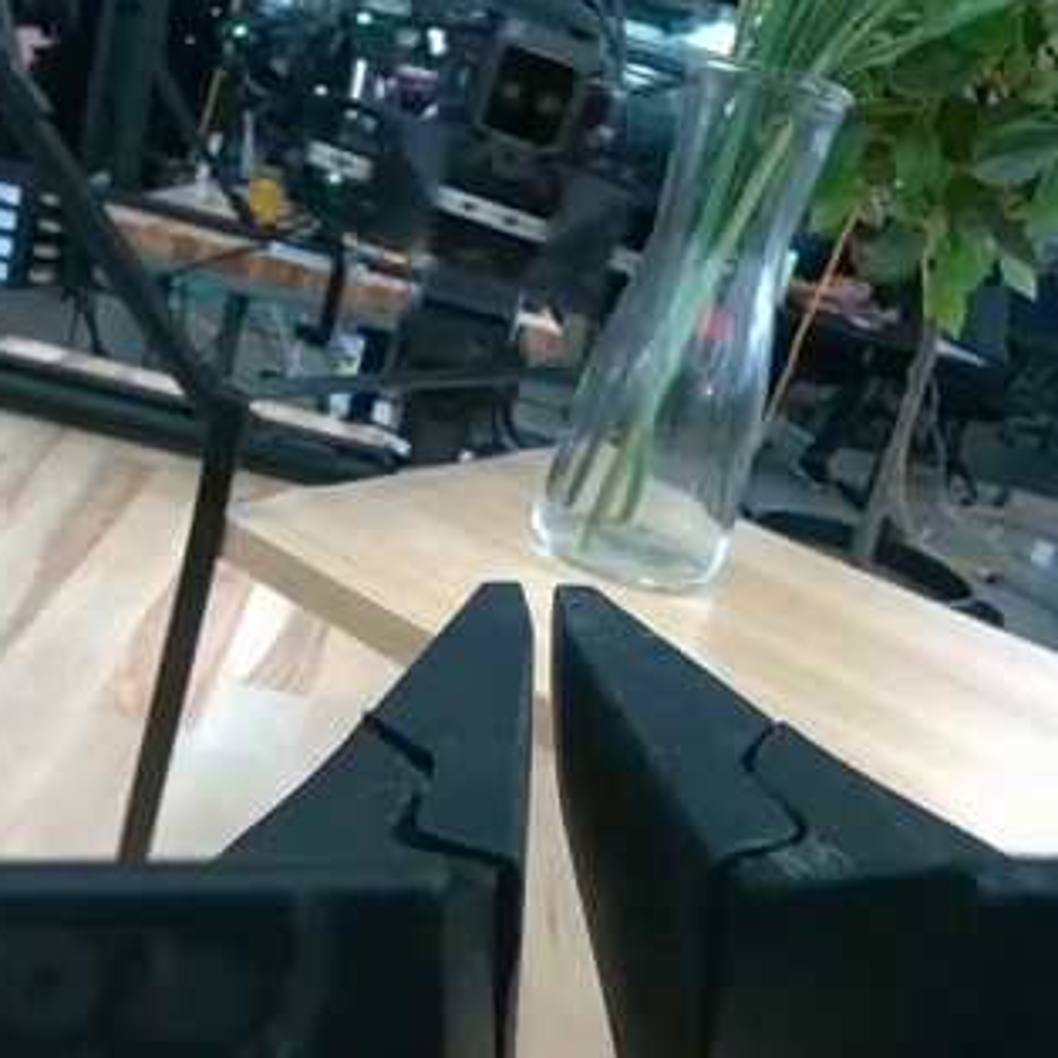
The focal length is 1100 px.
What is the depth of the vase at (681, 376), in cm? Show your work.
Actual span ≈ 14.2 cm
Edges: (615, 576), (782, 74)
Span in the image = √((782 − 615)² + (576 − 74)²) = 529 px
Distance from the camera = focal length × actual span ÷ span in the image = 1100 × 14.2 ÷ 529 = 29.5 cm
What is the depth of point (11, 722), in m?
0.42
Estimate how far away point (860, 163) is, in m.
0.52
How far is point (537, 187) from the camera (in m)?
0.49
